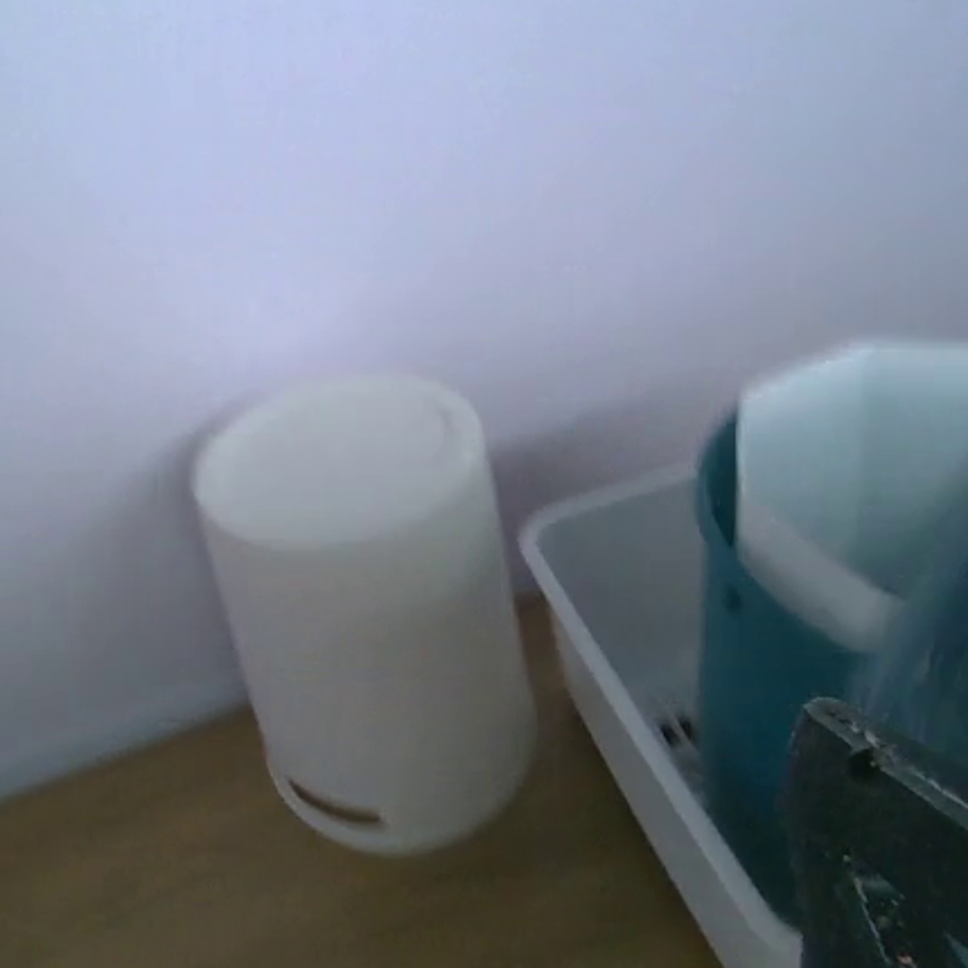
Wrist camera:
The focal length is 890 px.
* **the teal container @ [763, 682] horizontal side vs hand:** right
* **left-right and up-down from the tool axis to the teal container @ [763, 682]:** right 8 inches and down 8 inches
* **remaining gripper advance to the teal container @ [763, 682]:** 10 inches
